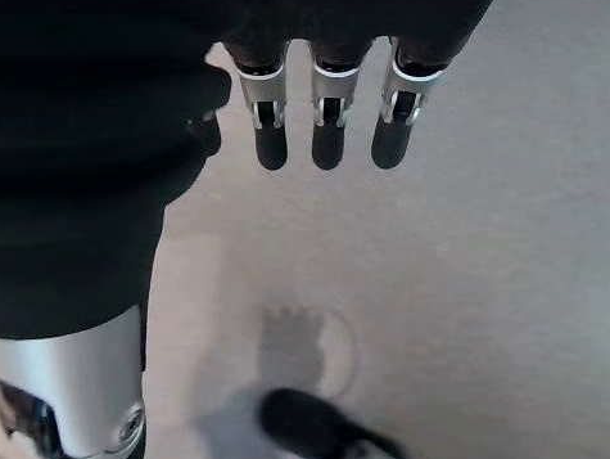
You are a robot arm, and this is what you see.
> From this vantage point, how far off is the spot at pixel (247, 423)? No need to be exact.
approx. 50 cm
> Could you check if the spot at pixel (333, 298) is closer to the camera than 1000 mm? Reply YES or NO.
YES
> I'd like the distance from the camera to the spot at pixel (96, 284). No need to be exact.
approx. 8 cm
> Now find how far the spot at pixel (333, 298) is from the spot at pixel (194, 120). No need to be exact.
approx. 50 cm
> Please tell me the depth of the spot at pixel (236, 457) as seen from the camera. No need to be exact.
approx. 49 cm
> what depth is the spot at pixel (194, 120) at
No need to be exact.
approx. 8 cm
